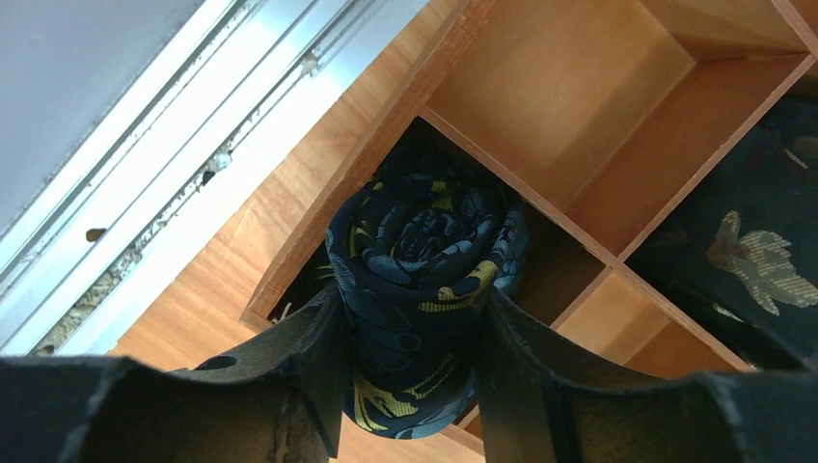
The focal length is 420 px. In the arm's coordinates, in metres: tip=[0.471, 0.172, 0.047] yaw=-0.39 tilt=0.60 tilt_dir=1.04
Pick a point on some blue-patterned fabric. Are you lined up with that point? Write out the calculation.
Blue-patterned fabric: at (427, 233)
Spot straight below the gripper: (412, 284)
Error right in the picture ≈ 0.001 m
Error up in the picture ≈ 0.026 m
Picture right, in the arm's axes = (cos(yaw), sin(yaw)) = (cos(-0.39), sin(-0.39)) = (0.925, -0.380)
Picture up, in the arm's axes = (-sin(yaw), cos(yaw)) = (0.380, 0.925)
Move = error right × picture right + error up × picture up = 0.001 × (0.925, -0.380) + 0.026 × (0.380, 0.925) = (0.011, 0.024) m
Goal = tip + move = (0.471, 0.172) + (0.011, 0.024) = (0.482, 0.196) m
Length of the move = √(0.011² + 0.024²) = 0.026 m
Lined up (within 0.02 m)? 0.026 ≥ 0.02, so no
